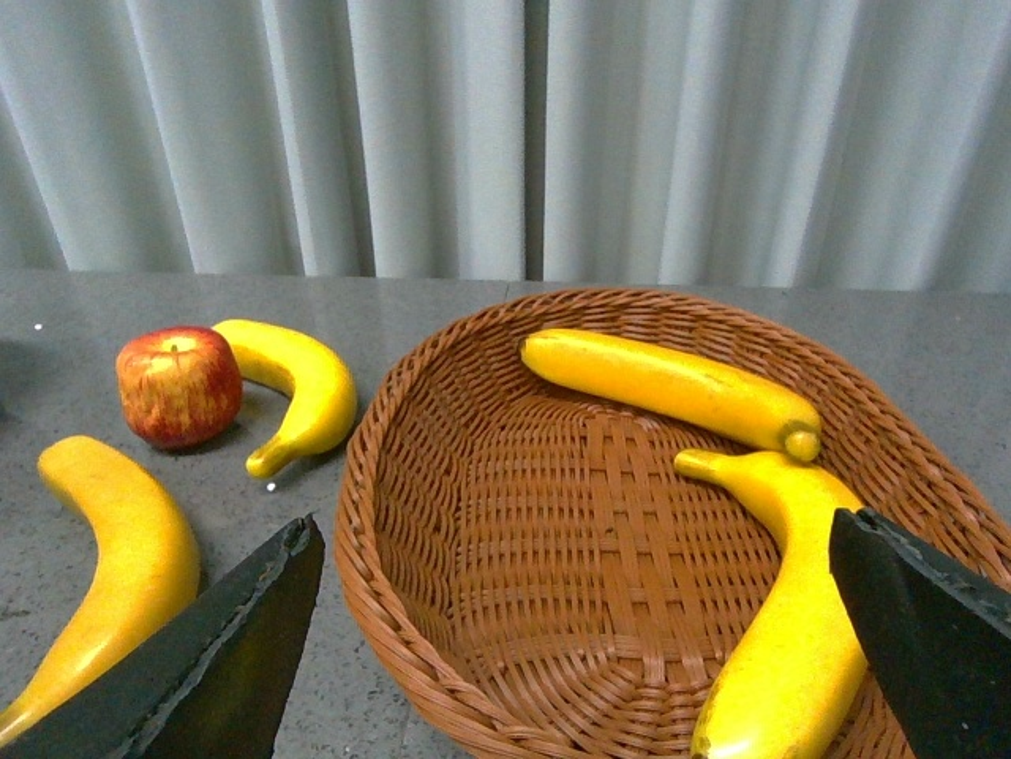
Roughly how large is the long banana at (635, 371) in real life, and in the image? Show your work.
Physical span ≈ 17.3 cm
Edge pixels: (527, 337), (820, 431)
Apparent span = √((820 − 527)² + (431 − 337)²) = 308 px
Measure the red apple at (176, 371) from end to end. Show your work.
Physical span ≈ 7.2 cm
Edge pixels: (166, 328), (194, 443)
Apparent span = √((194 − 166)² + (443 − 328)²) = 118 px
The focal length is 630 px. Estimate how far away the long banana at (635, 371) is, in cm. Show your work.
Depth = focal length × physical span / apparent span = 630 × 17.3 / 308 = 35.4 cm
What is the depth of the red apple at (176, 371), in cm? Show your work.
Depth = focal length × physical span / apparent span = 630 × 7.2 / 118 = 38.4 cm
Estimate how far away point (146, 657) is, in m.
0.069
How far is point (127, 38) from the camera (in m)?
0.574
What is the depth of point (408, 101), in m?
0.567
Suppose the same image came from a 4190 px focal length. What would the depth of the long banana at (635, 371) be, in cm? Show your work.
Depth = focal length × physical span / apparent span = 4190 × 17.3 / 308 = 235.3 cm
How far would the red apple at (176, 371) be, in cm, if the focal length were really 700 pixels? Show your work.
Depth = focal length × physical span / apparent span = 700 × 7.2 / 118 = 42.7 cm
